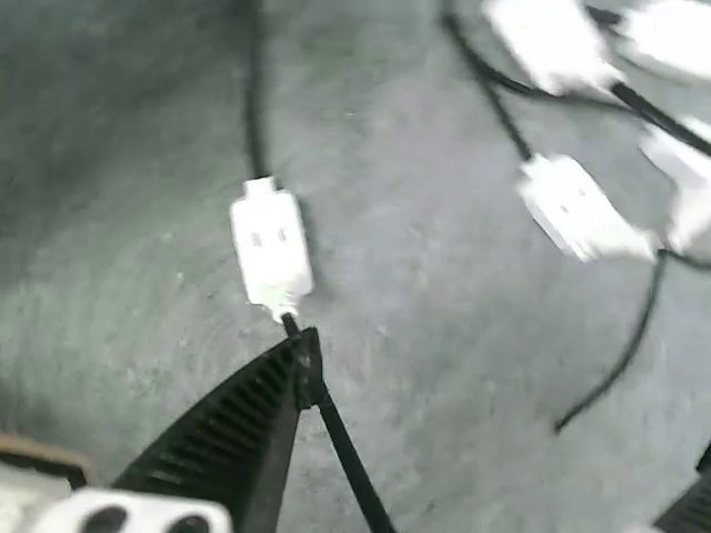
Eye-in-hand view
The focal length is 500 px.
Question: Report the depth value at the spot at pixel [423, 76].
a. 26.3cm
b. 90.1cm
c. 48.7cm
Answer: a.

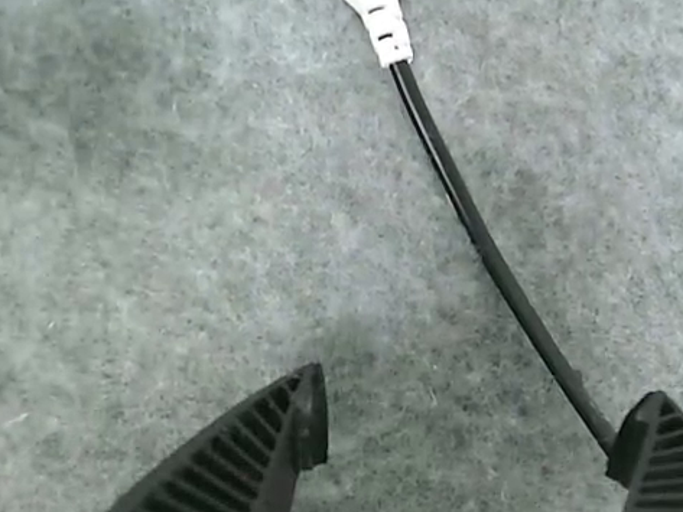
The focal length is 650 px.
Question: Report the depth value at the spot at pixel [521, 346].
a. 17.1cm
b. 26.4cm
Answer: a.

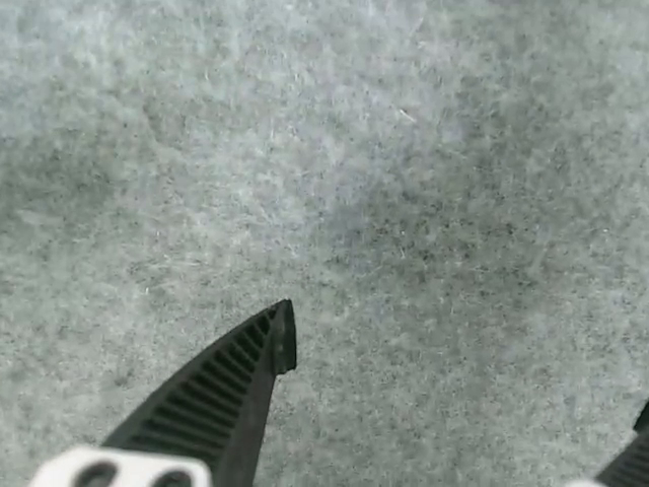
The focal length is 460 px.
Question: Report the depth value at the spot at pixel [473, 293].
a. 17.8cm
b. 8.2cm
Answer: a.

